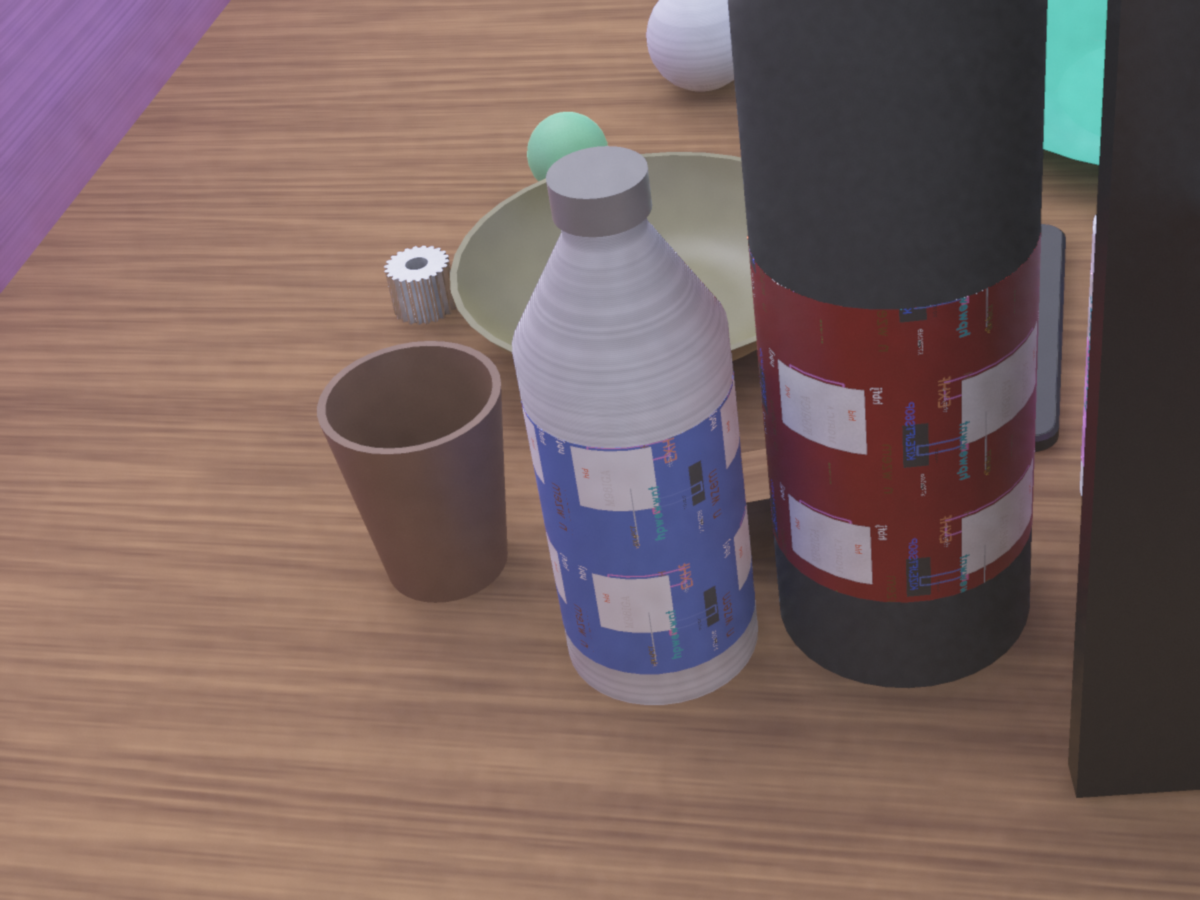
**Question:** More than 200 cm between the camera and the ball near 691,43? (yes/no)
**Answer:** No.

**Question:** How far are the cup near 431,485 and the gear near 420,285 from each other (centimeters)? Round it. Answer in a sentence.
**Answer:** In the real scene, the cup near 431,485 and the gear near 420,285 are separated by 20 cm, point to point.

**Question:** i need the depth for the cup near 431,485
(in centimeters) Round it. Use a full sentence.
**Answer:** The distance between the camera and the cup near 431,485 comes out to 64 cm.

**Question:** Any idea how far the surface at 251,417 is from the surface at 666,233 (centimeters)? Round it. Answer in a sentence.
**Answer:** The surface at 251,417 and the surface at 666,233 are 21 cm apart.

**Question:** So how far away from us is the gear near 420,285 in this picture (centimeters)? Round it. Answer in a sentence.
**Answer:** Looking through the camera, the gear near 420,285 is about 81 cm away.

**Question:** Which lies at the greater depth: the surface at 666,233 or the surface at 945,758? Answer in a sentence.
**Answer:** Between the surface at 945,758 and the surface at 666,233, the one that lies farther from the camera is the surface at 666,233.

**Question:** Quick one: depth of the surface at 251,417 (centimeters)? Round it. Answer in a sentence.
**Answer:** From where the picture was taken, the surface at 251,417 is about 79 cm away.

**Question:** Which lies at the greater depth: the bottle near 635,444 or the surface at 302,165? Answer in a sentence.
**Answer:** Between the bottle near 635,444 and the surface at 302,165, the object deeper in the scene is the surface at 302,165.

